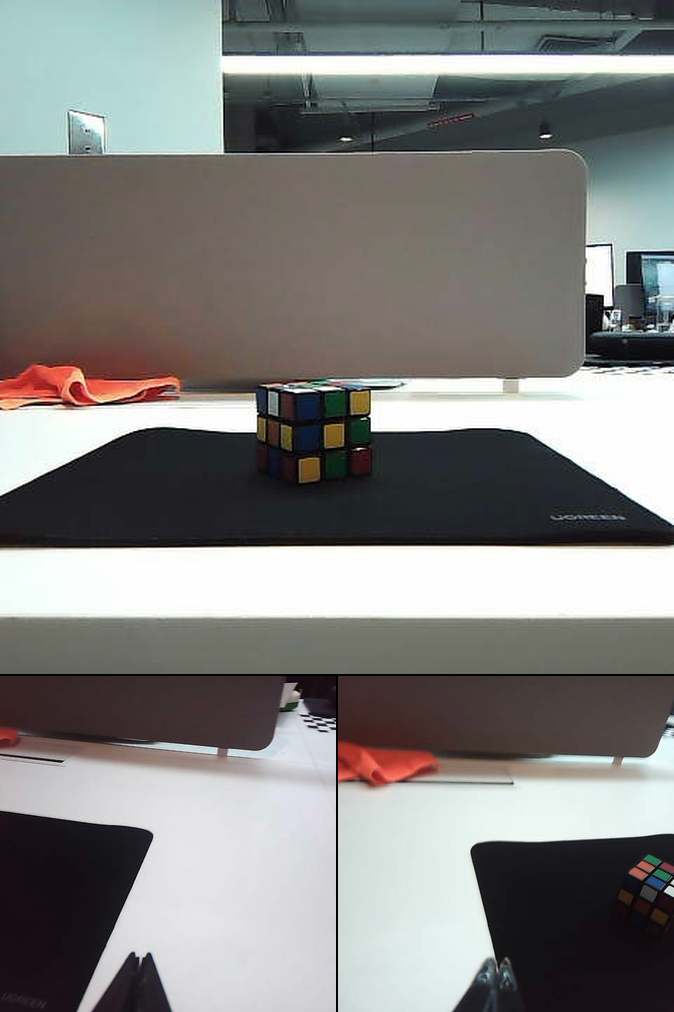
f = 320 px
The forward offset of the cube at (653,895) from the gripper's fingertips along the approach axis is 8 inches.
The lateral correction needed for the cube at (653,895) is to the right.
